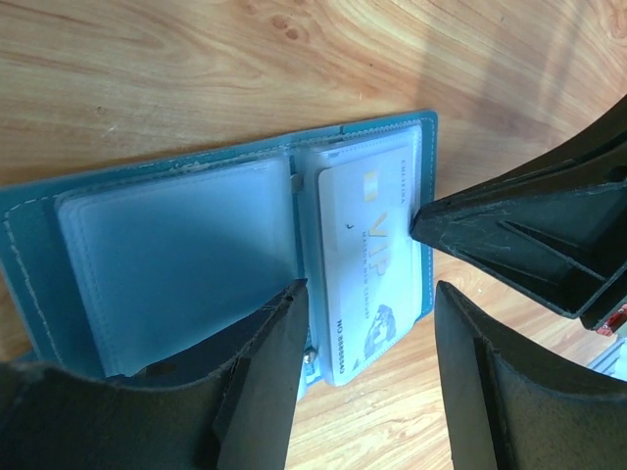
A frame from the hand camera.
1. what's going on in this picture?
black gripper fingers are close to an open blue stitched wallet holding a pale vip card, on a wood-grain surface.
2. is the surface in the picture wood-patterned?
yes, it has a wood grain look
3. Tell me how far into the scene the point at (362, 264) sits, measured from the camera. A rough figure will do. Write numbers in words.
Sixteen centimetres
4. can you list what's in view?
blue wallet, pale card, black gripper fingers, wood-grain surface
